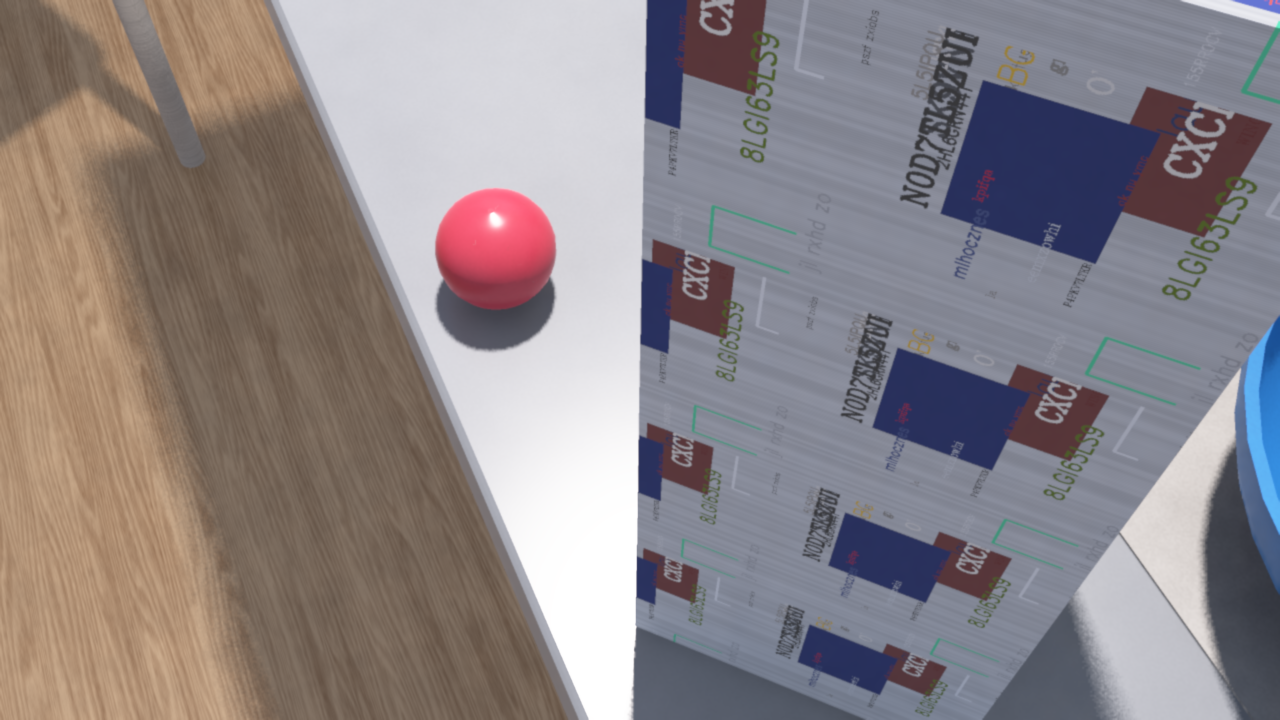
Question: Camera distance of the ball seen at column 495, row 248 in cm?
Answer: 33.2

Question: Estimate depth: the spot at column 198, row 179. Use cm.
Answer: 150.1

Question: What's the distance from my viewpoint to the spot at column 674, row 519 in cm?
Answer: 25.4

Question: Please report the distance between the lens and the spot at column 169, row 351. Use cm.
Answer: 138.1

